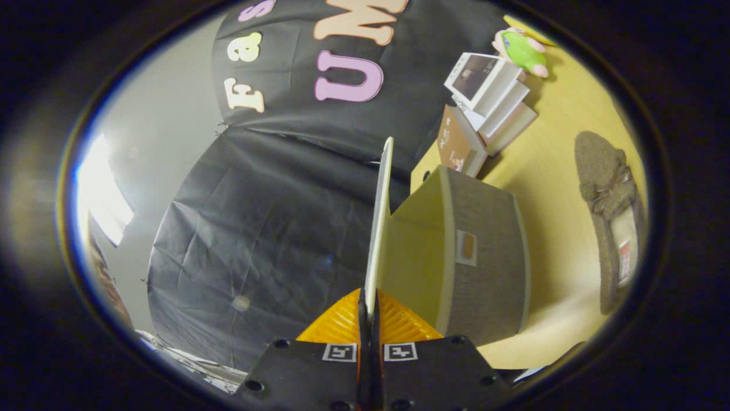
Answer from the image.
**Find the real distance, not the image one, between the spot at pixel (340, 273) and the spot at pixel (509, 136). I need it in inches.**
31.0 inches

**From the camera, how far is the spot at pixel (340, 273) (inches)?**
30.0 inches or so.

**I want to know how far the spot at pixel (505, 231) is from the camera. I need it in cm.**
20.2 centimetres or so.

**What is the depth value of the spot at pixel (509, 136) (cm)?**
27.6 centimetres.

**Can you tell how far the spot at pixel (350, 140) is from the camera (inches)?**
Depth: 37.9 inches.

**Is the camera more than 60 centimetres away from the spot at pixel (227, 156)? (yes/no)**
Yes.

